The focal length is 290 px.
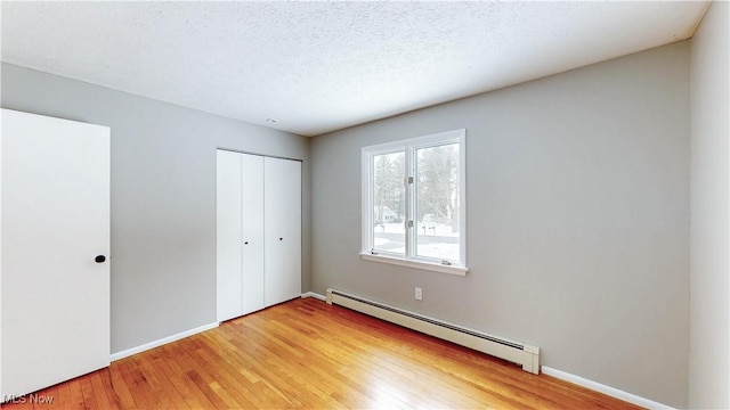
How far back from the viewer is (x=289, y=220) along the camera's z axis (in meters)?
4.12

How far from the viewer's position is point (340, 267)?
3.95 m

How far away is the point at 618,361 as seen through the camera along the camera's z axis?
202 cm

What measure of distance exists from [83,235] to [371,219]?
2.71m

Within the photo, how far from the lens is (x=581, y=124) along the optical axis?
216 cm

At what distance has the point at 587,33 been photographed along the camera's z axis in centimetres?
174

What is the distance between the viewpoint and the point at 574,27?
1.68m

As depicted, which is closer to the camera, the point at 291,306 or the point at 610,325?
the point at 610,325

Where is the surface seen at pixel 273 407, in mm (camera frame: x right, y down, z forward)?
(-618, 1363, 1953)

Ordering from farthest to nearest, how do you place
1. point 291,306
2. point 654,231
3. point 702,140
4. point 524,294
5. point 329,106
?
point 291,306 > point 329,106 > point 524,294 > point 654,231 > point 702,140

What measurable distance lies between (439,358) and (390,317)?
836 mm

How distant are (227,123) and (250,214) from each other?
1.12m

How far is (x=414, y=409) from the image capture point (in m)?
1.92

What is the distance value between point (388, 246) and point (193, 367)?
2220 mm

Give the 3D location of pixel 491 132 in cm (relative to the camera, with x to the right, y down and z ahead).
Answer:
(114, -65, 262)

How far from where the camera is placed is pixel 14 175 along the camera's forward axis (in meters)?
2.02

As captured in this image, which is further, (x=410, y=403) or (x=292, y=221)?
(x=292, y=221)

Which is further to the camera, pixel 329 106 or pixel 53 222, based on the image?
pixel 329 106

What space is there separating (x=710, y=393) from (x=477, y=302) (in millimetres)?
1419

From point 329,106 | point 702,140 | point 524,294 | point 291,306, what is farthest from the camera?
point 291,306

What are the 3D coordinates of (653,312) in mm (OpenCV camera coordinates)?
(1890, 707, 1904)

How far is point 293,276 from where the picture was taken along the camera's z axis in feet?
13.7

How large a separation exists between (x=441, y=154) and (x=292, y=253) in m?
2.48
